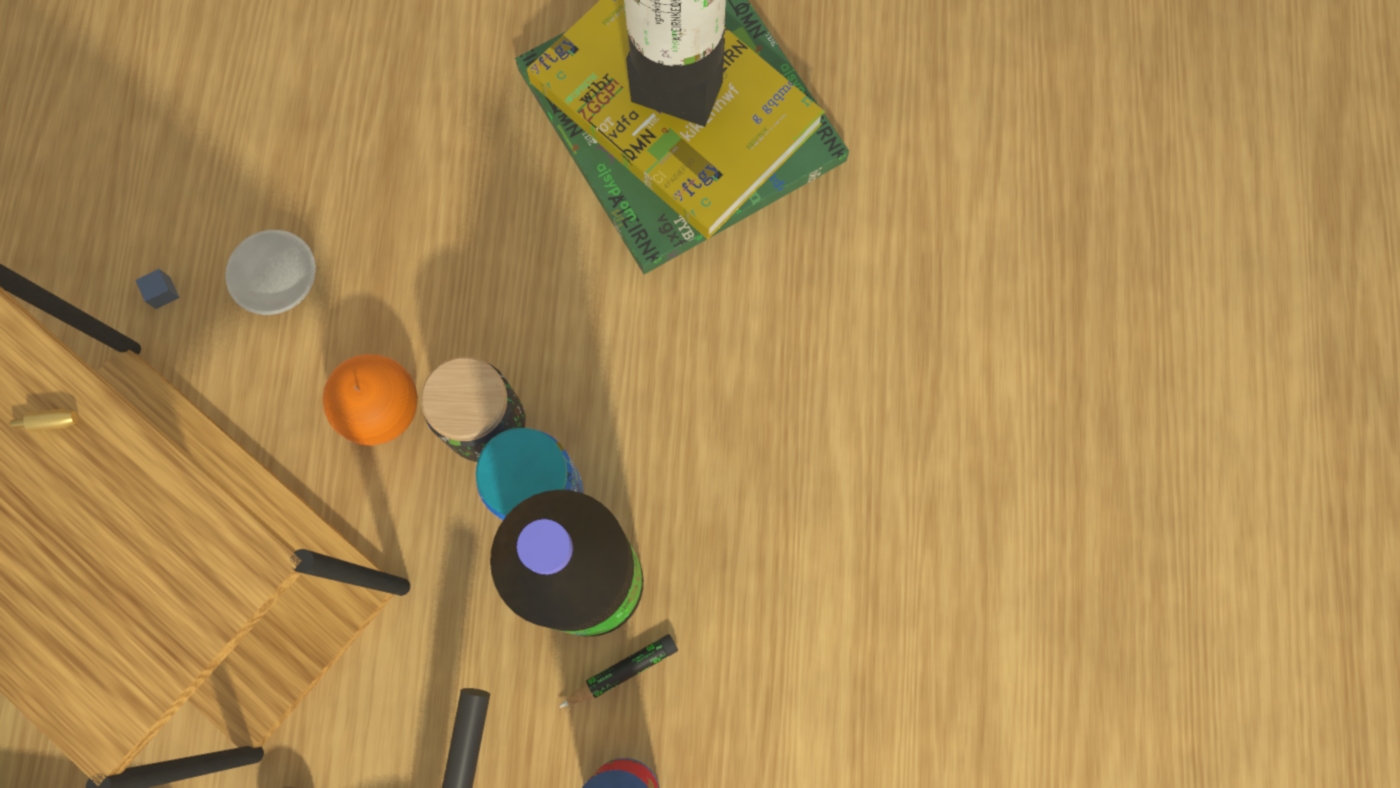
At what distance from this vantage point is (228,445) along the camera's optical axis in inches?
38.37

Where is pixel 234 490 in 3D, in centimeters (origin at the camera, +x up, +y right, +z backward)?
(-8.0, -38.7, -96.6)

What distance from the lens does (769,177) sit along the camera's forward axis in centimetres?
102.5

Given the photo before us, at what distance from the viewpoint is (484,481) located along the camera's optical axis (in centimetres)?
86.8

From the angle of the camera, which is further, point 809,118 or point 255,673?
point 809,118

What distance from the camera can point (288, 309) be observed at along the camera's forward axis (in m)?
1.00

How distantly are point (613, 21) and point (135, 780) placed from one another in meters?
0.70

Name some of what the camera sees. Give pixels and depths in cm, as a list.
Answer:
- block [157, 288]: 100.0 cm
- book [669, 144]: 100.5 cm

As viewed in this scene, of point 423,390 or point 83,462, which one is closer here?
point 83,462

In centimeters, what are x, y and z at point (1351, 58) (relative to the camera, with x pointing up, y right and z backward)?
(31.1, 60.5, -107.9)

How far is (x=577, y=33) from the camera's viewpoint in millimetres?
1028

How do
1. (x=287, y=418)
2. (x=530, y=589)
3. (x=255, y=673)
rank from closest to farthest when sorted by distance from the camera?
(x=530, y=589)
(x=255, y=673)
(x=287, y=418)

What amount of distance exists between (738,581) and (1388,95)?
0.75 meters

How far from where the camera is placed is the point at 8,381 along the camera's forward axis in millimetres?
745

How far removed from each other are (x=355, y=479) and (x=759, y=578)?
0.35 m

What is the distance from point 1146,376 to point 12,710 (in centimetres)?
98.6

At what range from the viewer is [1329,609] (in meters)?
0.96

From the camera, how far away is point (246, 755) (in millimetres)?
899
